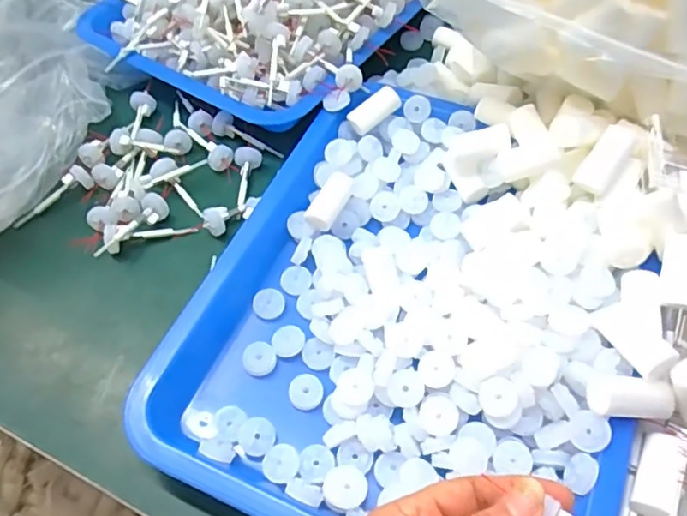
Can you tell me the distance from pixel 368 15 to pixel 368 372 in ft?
1.029

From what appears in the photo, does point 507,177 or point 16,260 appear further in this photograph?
point 16,260

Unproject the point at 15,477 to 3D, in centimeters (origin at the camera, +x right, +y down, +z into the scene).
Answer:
(-36.6, 24.5, 65.8)

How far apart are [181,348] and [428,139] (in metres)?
0.240

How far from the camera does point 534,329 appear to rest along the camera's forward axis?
0.342m

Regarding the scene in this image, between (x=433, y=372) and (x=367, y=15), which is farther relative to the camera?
(x=367, y=15)

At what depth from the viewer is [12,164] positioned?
0.415 meters

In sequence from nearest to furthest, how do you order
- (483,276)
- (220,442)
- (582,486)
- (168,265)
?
(582,486), (220,442), (483,276), (168,265)

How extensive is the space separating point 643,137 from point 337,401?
245mm

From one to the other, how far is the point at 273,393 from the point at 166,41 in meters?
0.332

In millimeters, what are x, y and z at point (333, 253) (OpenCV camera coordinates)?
(-7, -3, 399)

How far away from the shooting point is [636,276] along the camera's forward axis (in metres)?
0.345

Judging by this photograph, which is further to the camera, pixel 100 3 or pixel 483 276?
pixel 100 3

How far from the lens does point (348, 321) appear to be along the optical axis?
1.209 feet

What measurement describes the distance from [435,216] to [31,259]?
1.001ft

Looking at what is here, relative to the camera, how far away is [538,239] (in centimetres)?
36.7

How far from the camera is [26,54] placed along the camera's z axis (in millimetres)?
514

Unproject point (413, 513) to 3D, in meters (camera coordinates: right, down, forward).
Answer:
(0.030, 0.111, 0.256)

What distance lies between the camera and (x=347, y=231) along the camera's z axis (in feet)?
1.390

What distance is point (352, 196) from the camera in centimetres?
43.0

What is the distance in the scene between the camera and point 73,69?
473mm

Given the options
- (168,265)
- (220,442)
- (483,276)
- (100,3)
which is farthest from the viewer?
(100,3)

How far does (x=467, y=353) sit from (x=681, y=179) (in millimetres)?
167
